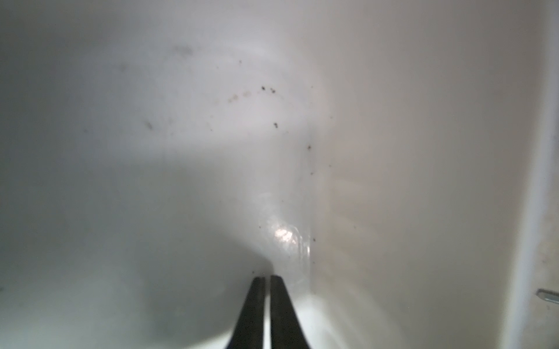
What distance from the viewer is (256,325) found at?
0.210ft

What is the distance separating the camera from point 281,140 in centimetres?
8.0

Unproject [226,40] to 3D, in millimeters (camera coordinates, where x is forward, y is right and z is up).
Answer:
(69, -16, 45)

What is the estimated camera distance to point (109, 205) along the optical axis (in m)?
0.066

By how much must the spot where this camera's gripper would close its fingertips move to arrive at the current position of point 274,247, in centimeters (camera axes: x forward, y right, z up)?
(-1.3, 0.1, 2.2)

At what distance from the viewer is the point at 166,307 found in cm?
7.8

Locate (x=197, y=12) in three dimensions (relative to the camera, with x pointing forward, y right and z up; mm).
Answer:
(65, -25, 51)

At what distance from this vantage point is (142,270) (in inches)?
2.86

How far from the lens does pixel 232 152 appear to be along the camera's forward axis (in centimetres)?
7.6

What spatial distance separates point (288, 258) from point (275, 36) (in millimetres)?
84

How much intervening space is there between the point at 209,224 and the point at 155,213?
1.9 cm

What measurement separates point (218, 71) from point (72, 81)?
0.148 feet

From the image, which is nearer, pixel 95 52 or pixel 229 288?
pixel 95 52

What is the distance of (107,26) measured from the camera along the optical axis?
6.1 centimetres

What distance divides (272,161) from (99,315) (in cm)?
8.3

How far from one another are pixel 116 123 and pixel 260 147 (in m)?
0.050

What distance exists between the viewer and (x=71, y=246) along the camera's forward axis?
0.220ft

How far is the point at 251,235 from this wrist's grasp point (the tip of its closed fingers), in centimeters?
3.3

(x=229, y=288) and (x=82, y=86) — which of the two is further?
(x=229, y=288)

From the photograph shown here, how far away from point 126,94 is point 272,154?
0.177 feet

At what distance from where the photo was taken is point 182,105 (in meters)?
0.070

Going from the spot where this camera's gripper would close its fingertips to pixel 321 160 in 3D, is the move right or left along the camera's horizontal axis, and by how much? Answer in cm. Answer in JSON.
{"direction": "right", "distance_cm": 2.2}

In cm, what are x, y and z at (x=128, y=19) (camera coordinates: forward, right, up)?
(6.2, -4.5, 4.6)
